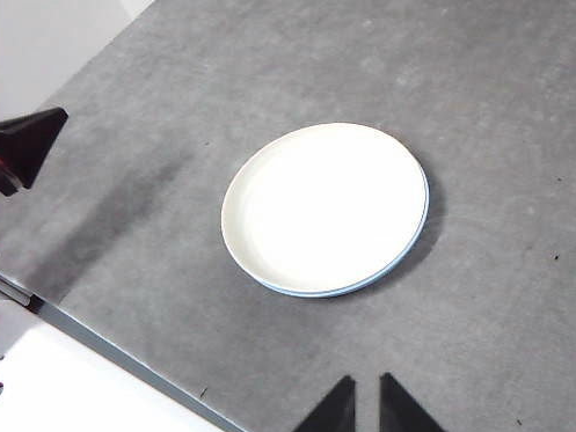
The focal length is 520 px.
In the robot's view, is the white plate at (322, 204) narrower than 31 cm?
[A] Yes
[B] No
A
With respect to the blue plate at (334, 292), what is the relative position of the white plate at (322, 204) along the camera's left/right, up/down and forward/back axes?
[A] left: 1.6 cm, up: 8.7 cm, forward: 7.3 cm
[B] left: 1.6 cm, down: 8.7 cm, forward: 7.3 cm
A
